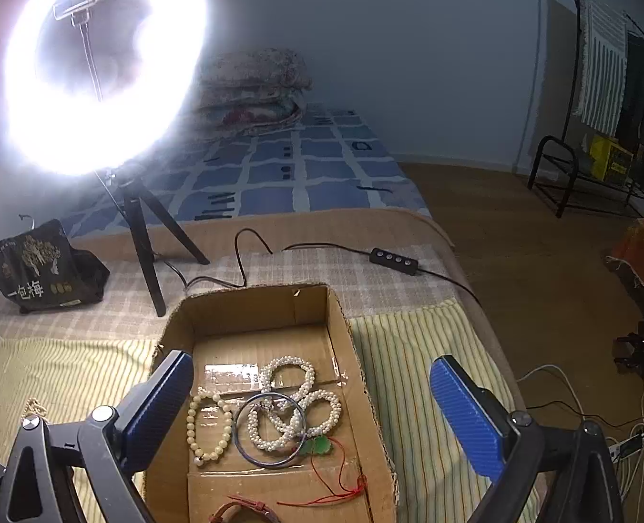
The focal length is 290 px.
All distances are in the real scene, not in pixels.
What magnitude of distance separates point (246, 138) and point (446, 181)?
42.01 inches

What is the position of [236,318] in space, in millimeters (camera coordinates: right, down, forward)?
(-94, 62, 308)

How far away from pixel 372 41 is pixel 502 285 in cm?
128.4

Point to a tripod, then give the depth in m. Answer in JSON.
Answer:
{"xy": [140, 242], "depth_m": 0.321}

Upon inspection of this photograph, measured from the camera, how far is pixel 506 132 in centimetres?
147.1

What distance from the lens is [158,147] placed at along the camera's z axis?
945 millimetres

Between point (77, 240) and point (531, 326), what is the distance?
1266mm

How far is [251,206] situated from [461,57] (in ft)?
4.934

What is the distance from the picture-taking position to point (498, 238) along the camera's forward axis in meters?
1.073

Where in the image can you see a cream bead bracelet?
(209, 428)

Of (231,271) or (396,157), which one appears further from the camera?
(396,157)

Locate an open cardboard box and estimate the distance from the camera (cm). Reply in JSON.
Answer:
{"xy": [174, 333], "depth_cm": 26.4}

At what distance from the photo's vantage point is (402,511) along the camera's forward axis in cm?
17.4

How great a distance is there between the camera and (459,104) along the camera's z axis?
1393 mm

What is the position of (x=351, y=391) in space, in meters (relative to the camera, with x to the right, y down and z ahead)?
(0.027, 0.114, 0.241)

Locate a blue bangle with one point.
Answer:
[269, 430]

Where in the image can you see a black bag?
[45,271]

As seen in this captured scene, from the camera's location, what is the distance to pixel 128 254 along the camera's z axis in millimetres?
445

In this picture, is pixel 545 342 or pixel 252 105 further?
pixel 252 105

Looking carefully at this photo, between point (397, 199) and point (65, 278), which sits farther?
point (397, 199)

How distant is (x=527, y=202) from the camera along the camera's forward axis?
132.4 cm

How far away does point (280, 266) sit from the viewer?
0.416 m
